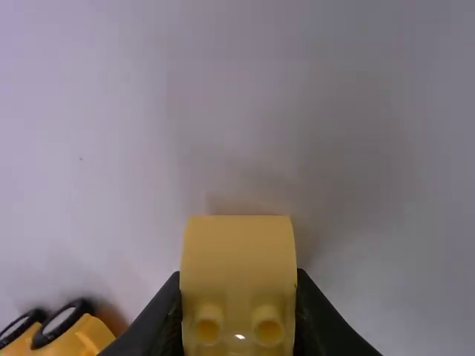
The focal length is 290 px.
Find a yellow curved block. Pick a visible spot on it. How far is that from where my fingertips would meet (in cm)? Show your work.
Where the fingertips would meet: at (240, 288), depth ≈ 9.5 cm
Yellow curved block: at (238, 276), depth ≈ 7.7 cm
Forward = object depth - fingertip depth = 7.7 - 9.5 = -1.8 cm
Right of the fingertips ≈ -0.1 cm
Down from the fingertips ≈ -1.0 cm
Straight-line distance = √(forward² + right² + down²) = √((-1.8)² + (-0.1)² + (-1.0)²) = 2.1 cm
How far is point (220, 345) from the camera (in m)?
0.076
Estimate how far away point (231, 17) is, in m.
0.072
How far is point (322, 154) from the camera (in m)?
0.079
